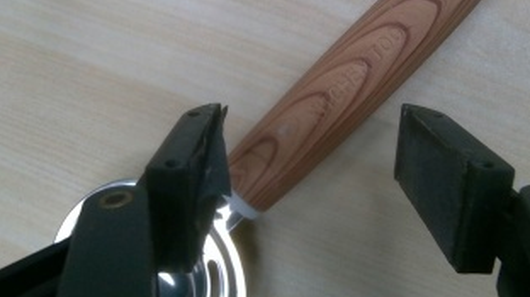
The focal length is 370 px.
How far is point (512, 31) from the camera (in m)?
0.12
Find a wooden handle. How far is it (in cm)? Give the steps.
Pixel: (352, 78)
Endpoints: (354, 24), (407, 76)
Span in pixels = sqrt((407 - 354)^2 + (76 - 24)^2) = 74 px
Physical span ≈ 2.4 cm
Depth = focal length * physical span / span in pixels = 370 * 2.4 / 74 = 12.0 cm
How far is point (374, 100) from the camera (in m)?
0.12
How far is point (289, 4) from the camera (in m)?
0.13
